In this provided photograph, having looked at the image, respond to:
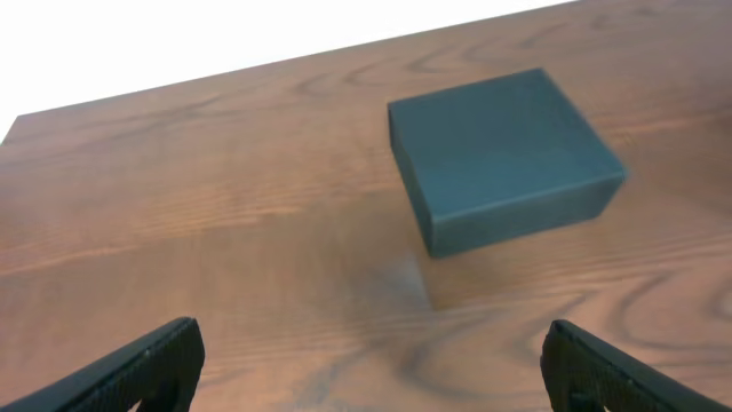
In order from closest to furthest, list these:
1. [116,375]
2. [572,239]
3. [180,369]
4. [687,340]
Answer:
[116,375] < [180,369] < [687,340] < [572,239]

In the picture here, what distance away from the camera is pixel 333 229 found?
45.5 centimetres

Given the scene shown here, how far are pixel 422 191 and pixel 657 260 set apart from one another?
262 mm

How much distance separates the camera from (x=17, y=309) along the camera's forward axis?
1.439ft

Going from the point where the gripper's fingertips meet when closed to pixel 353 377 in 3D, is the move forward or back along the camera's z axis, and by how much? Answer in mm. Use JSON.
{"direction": "forward", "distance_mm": 261}

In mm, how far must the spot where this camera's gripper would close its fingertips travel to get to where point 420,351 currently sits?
293

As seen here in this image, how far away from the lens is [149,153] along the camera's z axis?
0.57 meters

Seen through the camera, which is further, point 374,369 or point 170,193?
point 170,193

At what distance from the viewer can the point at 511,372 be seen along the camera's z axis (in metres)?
0.34

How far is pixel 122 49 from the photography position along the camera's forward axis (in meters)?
0.64

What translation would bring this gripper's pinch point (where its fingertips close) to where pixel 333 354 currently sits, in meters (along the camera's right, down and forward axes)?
(-0.035, 0.114, 0.275)

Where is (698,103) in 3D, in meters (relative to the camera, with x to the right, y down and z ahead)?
(0.455, -0.142, 0.508)

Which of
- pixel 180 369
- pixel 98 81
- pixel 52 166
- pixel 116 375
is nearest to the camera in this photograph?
pixel 116 375

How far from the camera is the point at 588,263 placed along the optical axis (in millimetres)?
395

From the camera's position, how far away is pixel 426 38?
670 mm

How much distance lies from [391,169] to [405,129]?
0.09 meters

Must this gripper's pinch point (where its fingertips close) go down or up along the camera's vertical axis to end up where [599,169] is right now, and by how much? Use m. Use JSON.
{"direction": "up", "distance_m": 0.070}

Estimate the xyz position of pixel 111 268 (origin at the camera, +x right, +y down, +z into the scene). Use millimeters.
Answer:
(-321, 77, 458)

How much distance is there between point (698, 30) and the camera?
0.60 meters

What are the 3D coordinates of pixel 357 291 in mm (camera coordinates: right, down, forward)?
(-13, 92, 406)

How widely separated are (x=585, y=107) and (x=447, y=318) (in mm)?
375

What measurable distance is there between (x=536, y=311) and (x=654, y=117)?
344 mm

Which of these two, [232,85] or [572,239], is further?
[232,85]

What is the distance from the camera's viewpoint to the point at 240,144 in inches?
22.07

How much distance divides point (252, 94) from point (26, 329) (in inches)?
17.19

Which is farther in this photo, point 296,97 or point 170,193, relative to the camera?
point 296,97

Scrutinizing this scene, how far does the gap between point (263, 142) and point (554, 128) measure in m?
0.39
